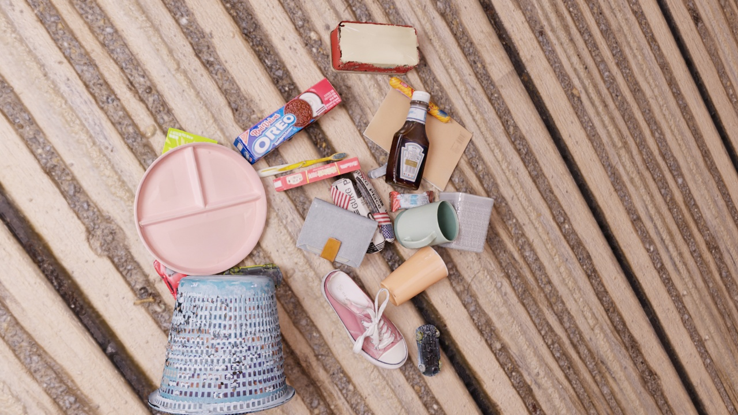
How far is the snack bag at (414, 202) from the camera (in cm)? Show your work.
Opposite edges: (389, 201), (433, 200)
Physical span parallel to the image plane ≈ 9.0 cm
Span in pixels = √((433 − 389)² + (201 − 200)²) = 44 px
Focal length ≈ 530 px
Depth = focal length × physical span ÷ span in pixels = 530 × 9.0 ÷ 44 = 108.4 cm
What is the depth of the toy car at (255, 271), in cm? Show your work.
Opposite edges: (224, 271), (281, 284)
Physical span parallel to the image plane ≈ 10.6 cm
Span in pixels = √((281 − 224)² + (284 − 271)²) = 58 px
Depth = focal length × physical span ÷ span in pixels = 530 × 10.6 ÷ 58 = 96.9 cm
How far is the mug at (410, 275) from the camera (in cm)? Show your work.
Opposite edges: (382, 288), (438, 253)
Physical span parallel to the image plane ≈ 13.2 cm
Span in pixels = √((438 − 382)² + (288 − 253)²) = 66 px
Depth = focal length × physical span ÷ span in pixels = 530 × 13.2 ÷ 66 = 106.0 cm
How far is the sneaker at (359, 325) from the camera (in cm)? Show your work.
Opposite edges: (340, 270), (393, 369)
Physical span parallel to the image plane ≈ 21.5 cm
Span in pixels = √((393 − 340)² + (369 − 270)²) = 112 px
Depth = focal length × physical span ÷ span in pixels = 530 × 21.5 ÷ 112 = 101.7 cm
